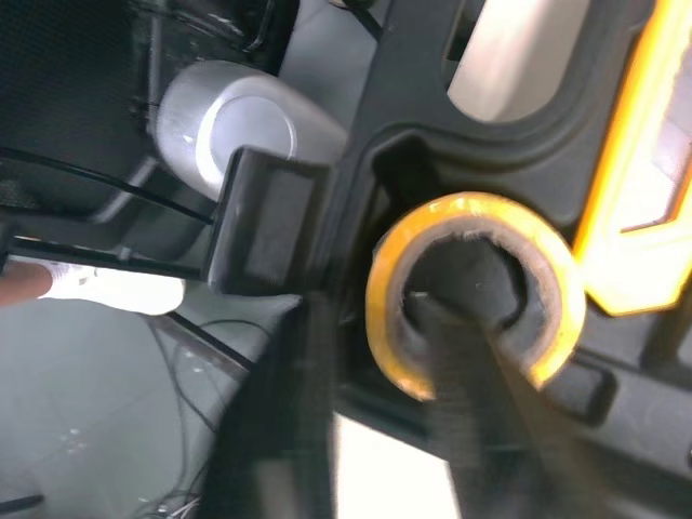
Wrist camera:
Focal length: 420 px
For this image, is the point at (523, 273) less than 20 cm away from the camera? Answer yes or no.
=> Yes
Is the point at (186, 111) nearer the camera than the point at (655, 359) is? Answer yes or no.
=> No
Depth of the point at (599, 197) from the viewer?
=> 9.3 cm
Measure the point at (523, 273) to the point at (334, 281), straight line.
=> 4.4 cm
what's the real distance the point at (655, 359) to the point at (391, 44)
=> 9.5 cm
